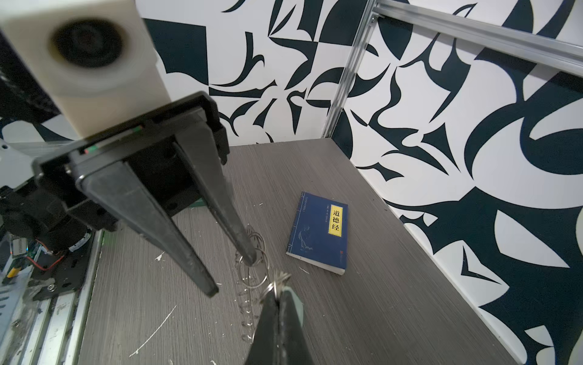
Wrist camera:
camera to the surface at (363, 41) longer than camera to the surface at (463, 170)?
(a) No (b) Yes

b

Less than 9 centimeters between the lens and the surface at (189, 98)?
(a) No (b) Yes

a

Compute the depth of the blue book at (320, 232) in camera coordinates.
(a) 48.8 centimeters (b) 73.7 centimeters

a

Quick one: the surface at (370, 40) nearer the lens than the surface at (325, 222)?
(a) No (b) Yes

a

